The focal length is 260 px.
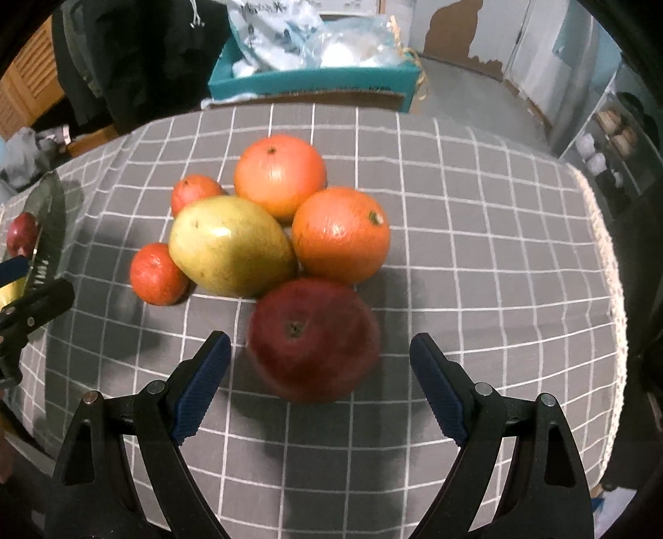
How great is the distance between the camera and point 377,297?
0.576 ft

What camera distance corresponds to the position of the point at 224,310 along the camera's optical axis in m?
0.171

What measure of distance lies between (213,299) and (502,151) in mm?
302

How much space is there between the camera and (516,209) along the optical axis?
191mm

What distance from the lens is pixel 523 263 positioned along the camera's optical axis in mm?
176

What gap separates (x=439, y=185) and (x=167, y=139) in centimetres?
28.2

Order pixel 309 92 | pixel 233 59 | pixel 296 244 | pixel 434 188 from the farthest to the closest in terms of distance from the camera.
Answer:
1. pixel 233 59
2. pixel 309 92
3. pixel 434 188
4. pixel 296 244

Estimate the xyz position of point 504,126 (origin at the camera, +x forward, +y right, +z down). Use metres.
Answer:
(0.794, 0.829, -0.637)

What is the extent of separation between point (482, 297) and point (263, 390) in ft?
0.574

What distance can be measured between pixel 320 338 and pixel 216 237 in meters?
0.072

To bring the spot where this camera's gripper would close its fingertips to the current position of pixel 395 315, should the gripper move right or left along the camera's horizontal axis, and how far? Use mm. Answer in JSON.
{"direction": "right", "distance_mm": 50}

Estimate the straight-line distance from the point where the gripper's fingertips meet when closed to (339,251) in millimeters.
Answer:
47

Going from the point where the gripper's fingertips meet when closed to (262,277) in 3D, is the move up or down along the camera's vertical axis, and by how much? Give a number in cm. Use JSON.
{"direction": "up", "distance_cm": 3.2}

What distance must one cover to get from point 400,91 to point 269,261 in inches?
15.46

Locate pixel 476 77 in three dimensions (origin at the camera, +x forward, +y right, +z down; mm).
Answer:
(968, 912, -1114)

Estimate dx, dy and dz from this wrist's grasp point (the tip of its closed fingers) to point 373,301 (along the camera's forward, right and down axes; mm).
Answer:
(46, 36, -14)

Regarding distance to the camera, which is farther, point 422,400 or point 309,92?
point 309,92

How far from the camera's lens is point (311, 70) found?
0.984 feet

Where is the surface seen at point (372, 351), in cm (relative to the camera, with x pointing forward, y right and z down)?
(11.3, 2.4, 3.9)

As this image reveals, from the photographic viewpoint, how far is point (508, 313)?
0.163 metres

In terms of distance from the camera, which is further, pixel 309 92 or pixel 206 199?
pixel 309 92

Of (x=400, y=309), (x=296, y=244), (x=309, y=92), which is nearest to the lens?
(x=296, y=244)

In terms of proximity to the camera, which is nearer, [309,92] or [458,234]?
[458,234]

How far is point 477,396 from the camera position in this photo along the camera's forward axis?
64 mm

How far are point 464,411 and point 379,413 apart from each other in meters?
0.098

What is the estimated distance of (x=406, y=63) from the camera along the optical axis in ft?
0.963

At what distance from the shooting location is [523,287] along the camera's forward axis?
6.65 inches
